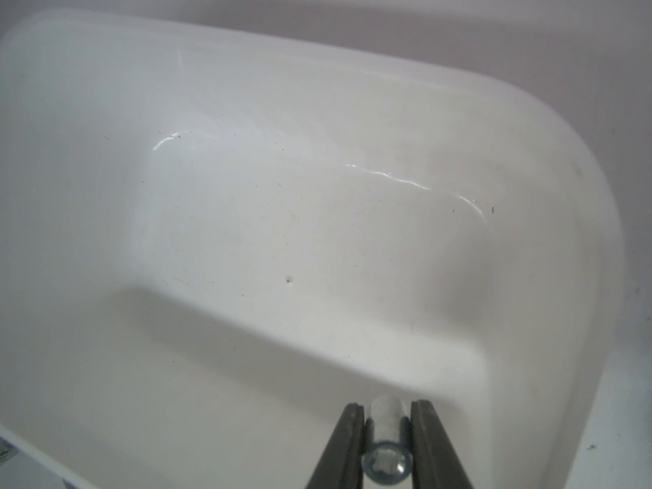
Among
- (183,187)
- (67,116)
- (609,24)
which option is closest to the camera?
(609,24)

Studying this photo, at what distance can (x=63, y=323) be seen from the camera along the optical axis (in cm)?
16.6

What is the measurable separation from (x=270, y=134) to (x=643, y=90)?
0.176 m

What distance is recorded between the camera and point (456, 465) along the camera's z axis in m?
0.058

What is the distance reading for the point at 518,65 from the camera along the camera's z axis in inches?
4.79

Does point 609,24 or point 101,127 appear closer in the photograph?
point 609,24

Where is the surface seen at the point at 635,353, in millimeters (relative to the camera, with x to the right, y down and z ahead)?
(139, 46, 103)

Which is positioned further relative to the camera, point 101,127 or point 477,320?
point 101,127

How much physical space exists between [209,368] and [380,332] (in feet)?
0.356

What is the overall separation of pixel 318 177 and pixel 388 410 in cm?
10.9

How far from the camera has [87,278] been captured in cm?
17.5

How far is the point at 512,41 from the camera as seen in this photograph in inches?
4.84

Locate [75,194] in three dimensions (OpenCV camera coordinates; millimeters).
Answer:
(-129, -24, 163)

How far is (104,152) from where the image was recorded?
6.57 inches

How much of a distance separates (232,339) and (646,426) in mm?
211

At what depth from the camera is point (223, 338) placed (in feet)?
0.568

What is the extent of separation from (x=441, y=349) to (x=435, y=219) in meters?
0.061

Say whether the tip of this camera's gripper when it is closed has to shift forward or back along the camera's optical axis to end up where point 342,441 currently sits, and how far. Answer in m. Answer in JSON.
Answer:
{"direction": "back", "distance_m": 0.021}

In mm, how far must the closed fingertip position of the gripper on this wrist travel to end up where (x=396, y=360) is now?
50

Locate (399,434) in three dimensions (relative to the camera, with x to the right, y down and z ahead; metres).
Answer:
(0.022, 0.051, 0.075)

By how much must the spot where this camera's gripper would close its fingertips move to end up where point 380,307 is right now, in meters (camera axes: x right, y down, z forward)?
(0.012, -0.023, 0.049)

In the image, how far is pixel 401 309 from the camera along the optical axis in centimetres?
13.6

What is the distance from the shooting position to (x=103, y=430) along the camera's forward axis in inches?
5.33

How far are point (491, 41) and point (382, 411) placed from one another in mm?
161

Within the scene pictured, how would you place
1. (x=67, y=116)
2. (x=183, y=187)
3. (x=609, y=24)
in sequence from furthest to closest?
(x=183, y=187), (x=67, y=116), (x=609, y=24)

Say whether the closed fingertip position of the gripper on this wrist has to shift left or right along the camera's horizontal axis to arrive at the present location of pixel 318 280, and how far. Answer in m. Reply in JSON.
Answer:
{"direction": "left", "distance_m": 0.021}

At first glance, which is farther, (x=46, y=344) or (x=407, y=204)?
(x=46, y=344)
